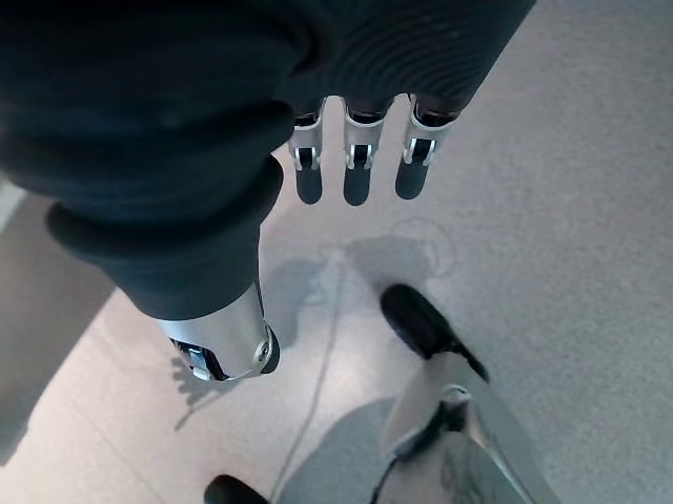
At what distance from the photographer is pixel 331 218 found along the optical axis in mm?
578

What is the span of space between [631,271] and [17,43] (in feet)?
2.18

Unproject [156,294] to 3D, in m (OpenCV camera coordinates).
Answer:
(-0.049, 0.008, 0.099)

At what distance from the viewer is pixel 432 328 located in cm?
50.4

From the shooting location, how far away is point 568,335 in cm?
49.7

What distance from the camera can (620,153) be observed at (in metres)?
0.50

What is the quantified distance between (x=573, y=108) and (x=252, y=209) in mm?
635

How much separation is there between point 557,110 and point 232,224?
63.0 cm

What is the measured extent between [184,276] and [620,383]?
2.066 feet

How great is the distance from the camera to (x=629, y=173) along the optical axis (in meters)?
0.49

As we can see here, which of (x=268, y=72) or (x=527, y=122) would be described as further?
(x=527, y=122)

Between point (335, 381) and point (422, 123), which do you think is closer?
point (422, 123)

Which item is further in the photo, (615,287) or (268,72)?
(615,287)

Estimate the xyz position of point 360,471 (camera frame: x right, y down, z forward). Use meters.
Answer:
(0.063, 0.333, 0.542)

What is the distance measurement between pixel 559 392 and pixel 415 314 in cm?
23.6

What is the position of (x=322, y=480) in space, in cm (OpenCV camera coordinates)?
(0.2, 35.5, 55.4)

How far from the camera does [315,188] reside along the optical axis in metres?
0.19

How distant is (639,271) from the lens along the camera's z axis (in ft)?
1.59

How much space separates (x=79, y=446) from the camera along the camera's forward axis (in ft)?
2.18

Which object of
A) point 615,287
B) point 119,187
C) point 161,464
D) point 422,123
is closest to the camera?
point 119,187

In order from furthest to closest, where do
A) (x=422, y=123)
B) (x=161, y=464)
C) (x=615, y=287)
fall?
1. (x=161, y=464)
2. (x=615, y=287)
3. (x=422, y=123)

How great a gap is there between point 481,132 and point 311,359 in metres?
0.47

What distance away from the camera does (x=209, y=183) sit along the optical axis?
7.1 centimetres
